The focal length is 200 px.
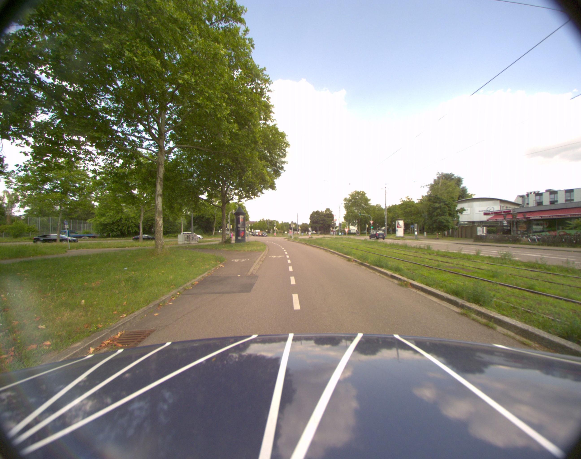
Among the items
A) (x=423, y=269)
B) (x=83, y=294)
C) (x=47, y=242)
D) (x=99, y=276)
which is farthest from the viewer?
(x=47, y=242)

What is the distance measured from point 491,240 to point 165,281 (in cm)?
3314

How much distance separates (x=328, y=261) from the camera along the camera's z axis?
10712 millimetres

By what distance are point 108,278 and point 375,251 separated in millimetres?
15123

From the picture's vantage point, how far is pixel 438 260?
1077cm

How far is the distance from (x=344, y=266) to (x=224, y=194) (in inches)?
687

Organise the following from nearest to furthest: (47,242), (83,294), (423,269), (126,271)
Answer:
1. (83,294)
2. (126,271)
3. (423,269)
4. (47,242)

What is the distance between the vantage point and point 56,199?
26.1 meters

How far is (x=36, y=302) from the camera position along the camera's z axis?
4408 millimetres

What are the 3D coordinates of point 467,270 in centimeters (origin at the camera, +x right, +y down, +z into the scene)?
(681, 149, 788)

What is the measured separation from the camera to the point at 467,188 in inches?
2221

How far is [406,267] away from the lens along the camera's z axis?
29.5 ft

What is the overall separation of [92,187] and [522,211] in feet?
175

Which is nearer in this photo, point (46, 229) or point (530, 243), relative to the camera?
point (530, 243)

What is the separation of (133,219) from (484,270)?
63.4 m

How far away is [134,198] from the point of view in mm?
15122

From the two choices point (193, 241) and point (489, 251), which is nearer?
point (489, 251)

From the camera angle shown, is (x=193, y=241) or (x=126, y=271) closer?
(x=126, y=271)

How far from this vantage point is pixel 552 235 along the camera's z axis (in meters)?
18.7

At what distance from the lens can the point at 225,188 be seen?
2268 cm

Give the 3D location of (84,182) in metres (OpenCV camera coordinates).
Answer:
(-30.26, -7.23, 29.76)

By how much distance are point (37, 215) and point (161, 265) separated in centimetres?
9165

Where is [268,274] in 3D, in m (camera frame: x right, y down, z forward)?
(-0.90, 1.67, 8.01)
